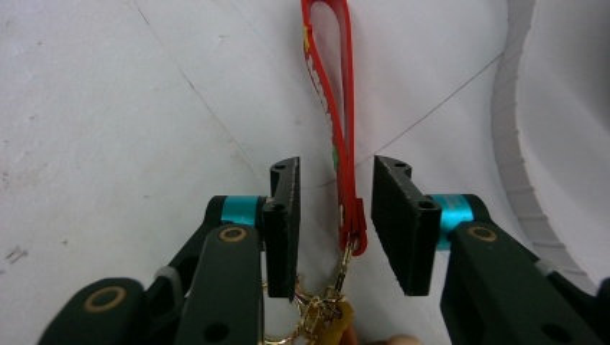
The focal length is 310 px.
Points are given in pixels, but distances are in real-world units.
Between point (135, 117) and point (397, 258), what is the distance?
11.8 centimetres

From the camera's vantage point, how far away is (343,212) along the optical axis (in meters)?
0.097

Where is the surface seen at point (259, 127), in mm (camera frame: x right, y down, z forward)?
(-18, -18, 128)

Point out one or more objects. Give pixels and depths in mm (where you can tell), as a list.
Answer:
- red strap (338, 108): 127 mm
- gold key ring (324, 314)

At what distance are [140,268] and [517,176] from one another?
145 millimetres

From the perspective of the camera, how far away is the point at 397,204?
3.12 inches

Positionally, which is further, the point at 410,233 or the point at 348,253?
the point at 348,253

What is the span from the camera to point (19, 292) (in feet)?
0.407

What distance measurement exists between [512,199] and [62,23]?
0.206m

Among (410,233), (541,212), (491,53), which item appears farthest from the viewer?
(491,53)

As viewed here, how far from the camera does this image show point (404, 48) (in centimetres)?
12.9

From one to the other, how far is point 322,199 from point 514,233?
7.2 cm

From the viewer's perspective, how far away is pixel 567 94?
109mm

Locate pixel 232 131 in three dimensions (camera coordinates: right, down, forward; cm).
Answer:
(-3.0, -1.7, 12.8)

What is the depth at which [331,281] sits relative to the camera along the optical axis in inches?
4.58

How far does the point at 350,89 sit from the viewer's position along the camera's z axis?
12.4 centimetres

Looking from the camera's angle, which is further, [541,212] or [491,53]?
[491,53]

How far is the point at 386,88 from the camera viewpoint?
0.127 metres
